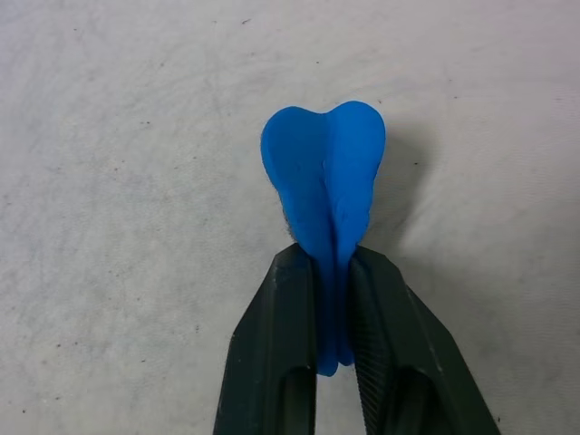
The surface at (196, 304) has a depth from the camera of 109 mm.
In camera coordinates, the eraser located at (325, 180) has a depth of 92 mm.
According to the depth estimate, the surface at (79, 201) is 126 mm from the camera.
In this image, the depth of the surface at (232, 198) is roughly 118 mm.
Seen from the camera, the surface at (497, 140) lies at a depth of 109 mm.
